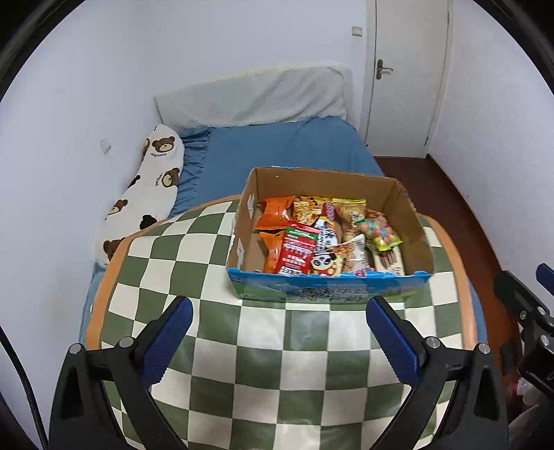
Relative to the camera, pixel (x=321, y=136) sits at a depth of 126 cm.
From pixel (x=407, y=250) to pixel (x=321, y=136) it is 112 cm.
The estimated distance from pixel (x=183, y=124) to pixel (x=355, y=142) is 124 cm.
